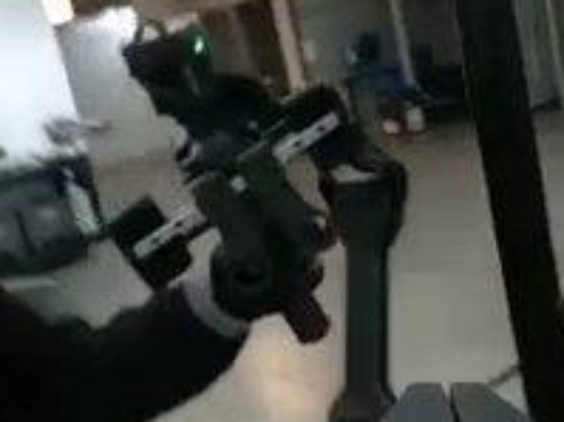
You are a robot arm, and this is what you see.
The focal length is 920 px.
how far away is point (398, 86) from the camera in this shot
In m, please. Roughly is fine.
6.0
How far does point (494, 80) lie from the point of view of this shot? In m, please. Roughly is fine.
0.7
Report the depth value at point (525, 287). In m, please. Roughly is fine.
0.7
